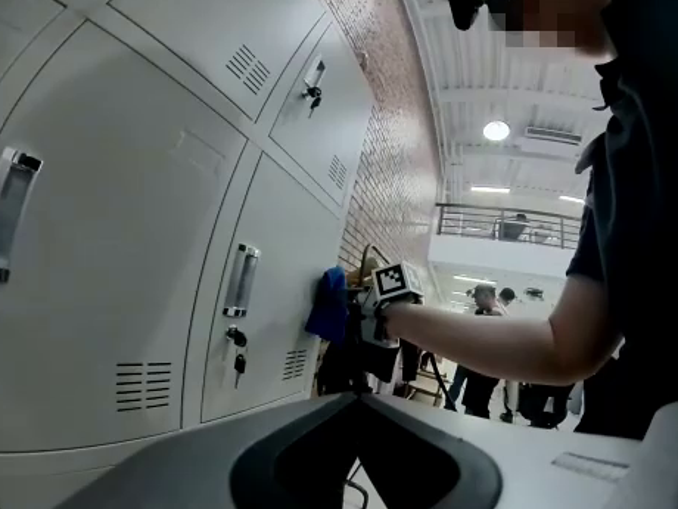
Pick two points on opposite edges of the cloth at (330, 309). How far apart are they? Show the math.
Actual size ~ 16.1 cm
Endpoints: (322, 338), (342, 269)
Size in pixels = sqrt((342 - 322)**2 + (338 - 269)**2) = 72 px
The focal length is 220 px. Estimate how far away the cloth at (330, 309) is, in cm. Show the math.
Depth = focal length * actual size / size in pixels = 220 * 16.1 / 72 = 49.2 cm
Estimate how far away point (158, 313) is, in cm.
20.1
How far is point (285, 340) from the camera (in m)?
0.410
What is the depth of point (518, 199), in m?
4.866
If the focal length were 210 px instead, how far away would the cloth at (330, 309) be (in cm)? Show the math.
Depth = focal length * actual size / size in pixels = 210 * 16.1 / 72 = 47.0 cm
